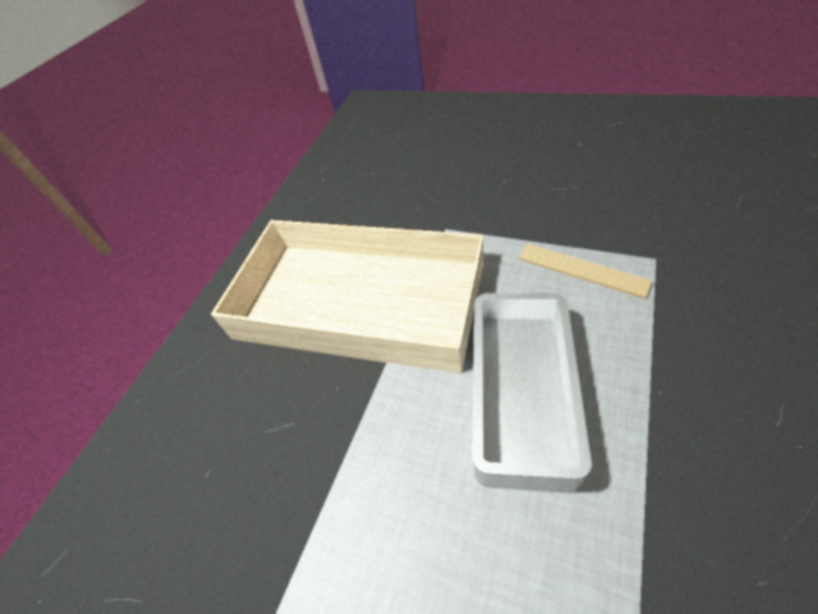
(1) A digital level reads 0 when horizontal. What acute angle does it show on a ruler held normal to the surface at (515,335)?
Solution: 90 deg
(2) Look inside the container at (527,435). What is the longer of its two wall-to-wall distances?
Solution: 145 mm
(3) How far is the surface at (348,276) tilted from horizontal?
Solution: 0 deg
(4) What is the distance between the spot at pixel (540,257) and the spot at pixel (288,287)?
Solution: 273 mm
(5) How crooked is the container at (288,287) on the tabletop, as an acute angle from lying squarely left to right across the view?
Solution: 14 deg
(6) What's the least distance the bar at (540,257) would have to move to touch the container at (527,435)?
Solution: 57 mm
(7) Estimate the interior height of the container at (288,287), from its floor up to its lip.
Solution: 40 mm
